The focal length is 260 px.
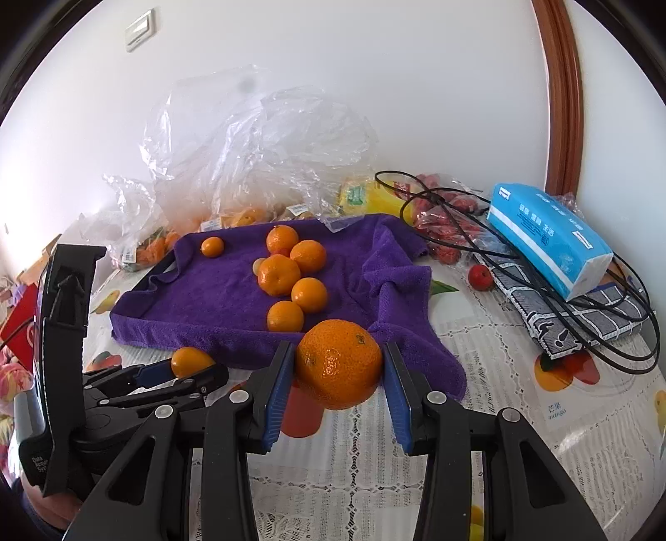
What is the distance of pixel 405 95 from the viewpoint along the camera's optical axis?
32.7 centimetres

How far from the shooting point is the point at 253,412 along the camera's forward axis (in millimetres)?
71

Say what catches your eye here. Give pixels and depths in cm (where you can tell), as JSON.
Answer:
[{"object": "loose red fruit", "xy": [481, 277], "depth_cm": 22.9}, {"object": "patterned cloth", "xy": [583, 329]}, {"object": "blue tissue pack", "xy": [550, 239], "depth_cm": 18.8}, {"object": "round mandarin", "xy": [339, 364], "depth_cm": 10.0}]

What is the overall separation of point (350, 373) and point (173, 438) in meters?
0.071

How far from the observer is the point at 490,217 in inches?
11.06

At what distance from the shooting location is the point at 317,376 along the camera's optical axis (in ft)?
0.330

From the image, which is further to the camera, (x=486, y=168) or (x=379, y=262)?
(x=486, y=168)

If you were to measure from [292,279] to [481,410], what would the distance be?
0.201 meters

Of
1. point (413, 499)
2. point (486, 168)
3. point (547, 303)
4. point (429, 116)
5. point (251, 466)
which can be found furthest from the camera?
point (486, 168)

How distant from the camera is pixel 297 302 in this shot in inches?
8.89

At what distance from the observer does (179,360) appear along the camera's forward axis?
0.568ft

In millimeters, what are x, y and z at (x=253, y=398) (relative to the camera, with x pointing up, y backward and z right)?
(-38, -76, -28)

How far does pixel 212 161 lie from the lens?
288 millimetres

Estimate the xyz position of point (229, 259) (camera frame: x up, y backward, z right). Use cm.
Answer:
(3.6, -35.1, -15.8)

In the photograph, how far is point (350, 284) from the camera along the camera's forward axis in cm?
26.2

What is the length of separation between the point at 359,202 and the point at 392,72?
9.46 inches

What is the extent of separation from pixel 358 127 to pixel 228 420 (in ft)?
0.832

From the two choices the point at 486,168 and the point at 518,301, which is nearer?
the point at 518,301
